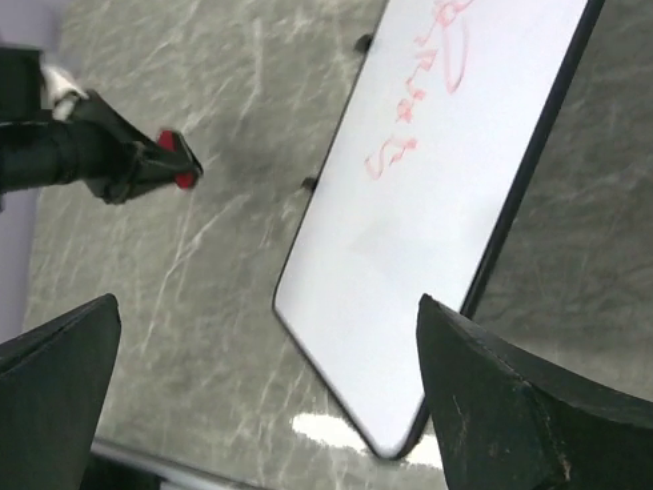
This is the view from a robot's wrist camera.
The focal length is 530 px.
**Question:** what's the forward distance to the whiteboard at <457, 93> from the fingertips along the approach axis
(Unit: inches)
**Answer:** 7.4 inches

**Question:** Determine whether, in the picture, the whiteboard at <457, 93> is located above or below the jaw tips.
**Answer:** above

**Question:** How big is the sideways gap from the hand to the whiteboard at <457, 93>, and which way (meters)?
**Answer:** right by 0.108 meters

